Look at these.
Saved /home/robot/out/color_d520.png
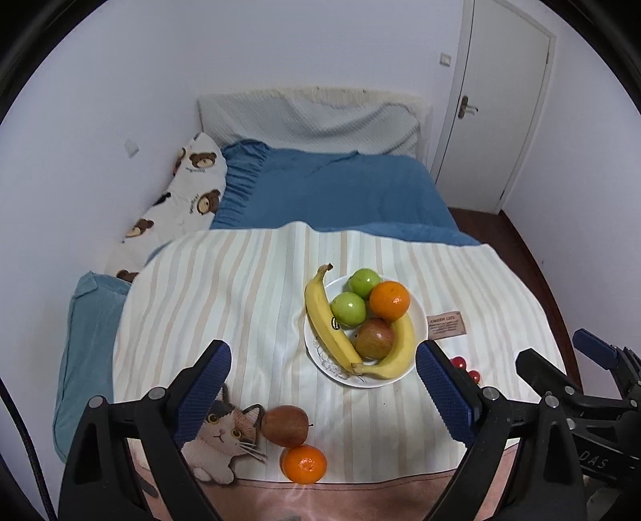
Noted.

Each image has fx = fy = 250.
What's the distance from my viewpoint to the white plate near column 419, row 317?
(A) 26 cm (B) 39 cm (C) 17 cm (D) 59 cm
B

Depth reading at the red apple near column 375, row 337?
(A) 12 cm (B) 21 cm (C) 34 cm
C

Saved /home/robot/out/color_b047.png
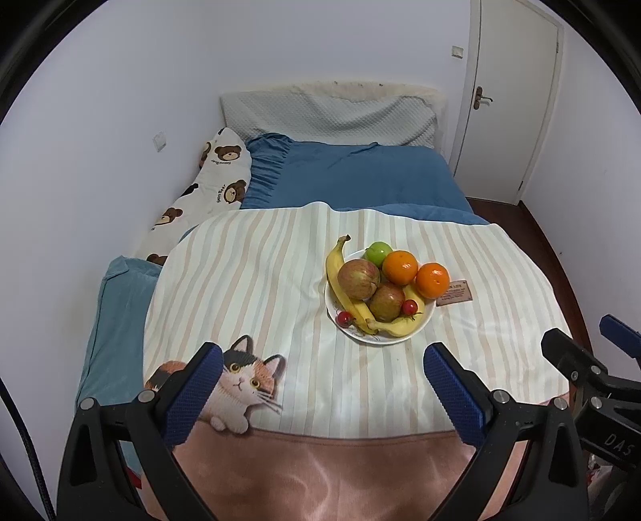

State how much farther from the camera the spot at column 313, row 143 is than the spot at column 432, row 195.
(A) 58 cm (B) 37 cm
B

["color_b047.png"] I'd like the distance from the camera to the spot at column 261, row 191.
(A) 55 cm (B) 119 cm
B

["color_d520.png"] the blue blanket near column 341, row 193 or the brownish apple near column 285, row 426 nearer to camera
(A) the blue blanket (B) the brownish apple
B

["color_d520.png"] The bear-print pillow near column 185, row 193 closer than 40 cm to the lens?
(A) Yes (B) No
B

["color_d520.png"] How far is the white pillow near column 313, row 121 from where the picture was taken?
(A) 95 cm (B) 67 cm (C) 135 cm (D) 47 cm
C

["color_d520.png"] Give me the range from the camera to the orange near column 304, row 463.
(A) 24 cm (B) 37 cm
A

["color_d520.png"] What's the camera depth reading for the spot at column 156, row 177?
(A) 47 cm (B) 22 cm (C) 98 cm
C

